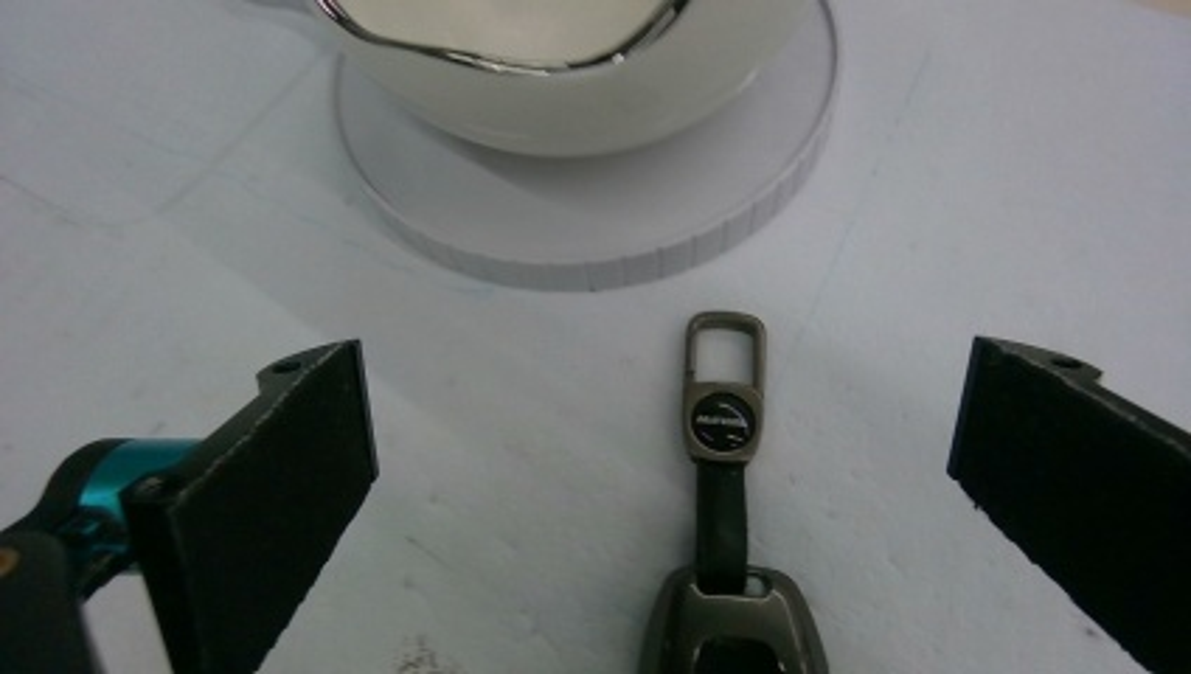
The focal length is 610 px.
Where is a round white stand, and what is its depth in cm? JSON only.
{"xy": [596, 223], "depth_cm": 17.8}
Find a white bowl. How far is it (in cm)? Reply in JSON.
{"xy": [549, 77], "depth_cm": 12.5}
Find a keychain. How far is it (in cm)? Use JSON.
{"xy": [728, 624], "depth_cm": 12.8}
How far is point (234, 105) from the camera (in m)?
0.226
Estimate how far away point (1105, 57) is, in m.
0.207
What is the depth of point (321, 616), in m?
0.151
